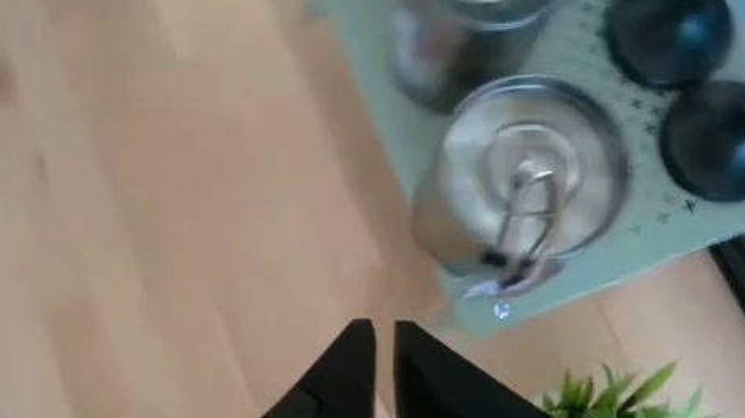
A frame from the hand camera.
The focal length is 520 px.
How far is the bases at (702, 84) from the end effector fingertips?
A. 11 inches B. 17 inches C. 7 inches
A

